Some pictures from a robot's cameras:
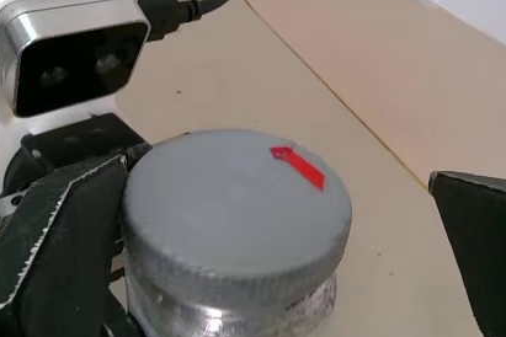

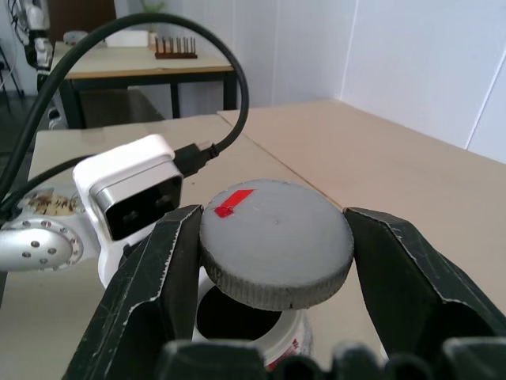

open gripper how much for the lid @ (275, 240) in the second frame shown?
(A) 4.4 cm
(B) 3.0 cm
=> A
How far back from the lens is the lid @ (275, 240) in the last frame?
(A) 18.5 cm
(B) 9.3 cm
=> B
